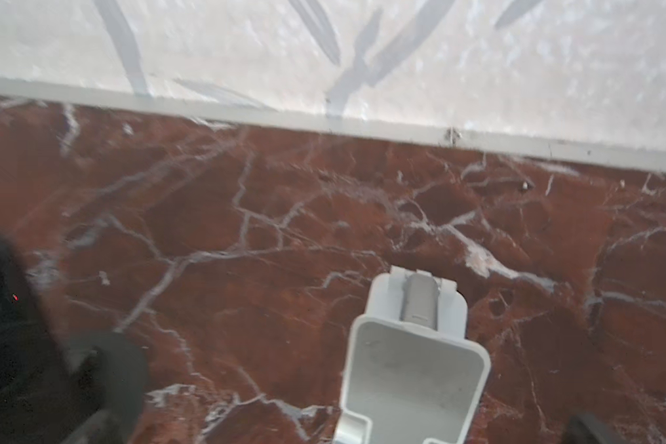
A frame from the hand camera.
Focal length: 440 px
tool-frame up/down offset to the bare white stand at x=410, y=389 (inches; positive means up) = -4.0
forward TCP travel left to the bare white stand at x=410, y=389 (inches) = 3.6
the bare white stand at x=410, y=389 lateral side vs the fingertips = right
